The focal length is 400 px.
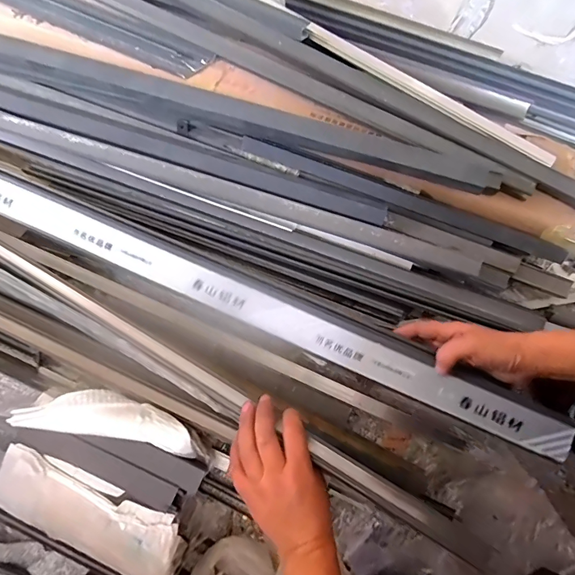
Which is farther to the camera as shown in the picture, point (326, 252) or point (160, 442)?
point (326, 252)

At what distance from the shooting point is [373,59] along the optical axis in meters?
0.581

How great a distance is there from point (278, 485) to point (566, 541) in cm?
38.8

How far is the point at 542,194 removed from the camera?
0.542m

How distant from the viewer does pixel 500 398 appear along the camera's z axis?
1.481 ft

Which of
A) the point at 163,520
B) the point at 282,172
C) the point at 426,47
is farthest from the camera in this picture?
the point at 426,47

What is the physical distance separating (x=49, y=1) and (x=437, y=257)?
0.709 m

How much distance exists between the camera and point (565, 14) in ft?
2.242

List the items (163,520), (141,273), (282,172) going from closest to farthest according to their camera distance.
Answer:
(163,520) < (141,273) < (282,172)

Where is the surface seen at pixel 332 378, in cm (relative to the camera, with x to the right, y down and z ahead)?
(6.1, 12.3, 55.3)

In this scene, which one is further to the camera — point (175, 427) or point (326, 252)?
point (326, 252)

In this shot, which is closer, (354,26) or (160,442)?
(160,442)

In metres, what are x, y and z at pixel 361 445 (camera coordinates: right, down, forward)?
(0.092, 0.196, 0.506)

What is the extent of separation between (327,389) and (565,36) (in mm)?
722

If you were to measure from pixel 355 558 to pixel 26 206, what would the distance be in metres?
0.603

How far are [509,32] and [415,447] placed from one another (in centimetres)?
69.9

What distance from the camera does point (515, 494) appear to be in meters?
0.520

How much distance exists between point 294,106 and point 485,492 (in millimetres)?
595

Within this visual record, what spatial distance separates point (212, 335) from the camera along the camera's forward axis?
0.559 meters

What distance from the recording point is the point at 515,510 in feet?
1.694

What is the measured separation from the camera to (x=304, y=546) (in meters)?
0.387

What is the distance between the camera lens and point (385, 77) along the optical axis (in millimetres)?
574

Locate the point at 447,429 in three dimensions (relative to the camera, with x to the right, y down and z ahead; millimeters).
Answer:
(210, 186, 531)
